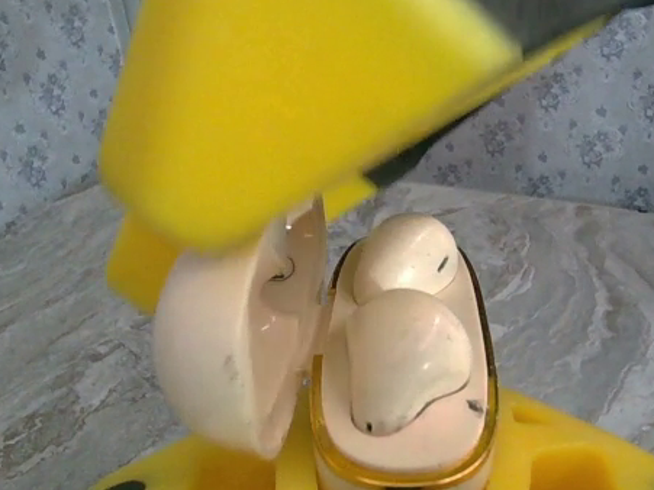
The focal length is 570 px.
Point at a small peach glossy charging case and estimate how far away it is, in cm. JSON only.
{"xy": [248, 324], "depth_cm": 5.6}
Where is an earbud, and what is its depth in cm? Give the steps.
Position in the image: (409, 251)
Endpoints: (358, 262), (455, 249)
Apparent size = √((455 − 358)² + (262 − 249)²) = 98 px
Actual size ≈ 1.5 cm
Distance = focal length × actual size ÷ apparent size = 570 × 1.5 ÷ 98 = 8.7 cm
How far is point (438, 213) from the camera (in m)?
0.61
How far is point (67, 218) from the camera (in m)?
0.61
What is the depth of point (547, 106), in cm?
66.3
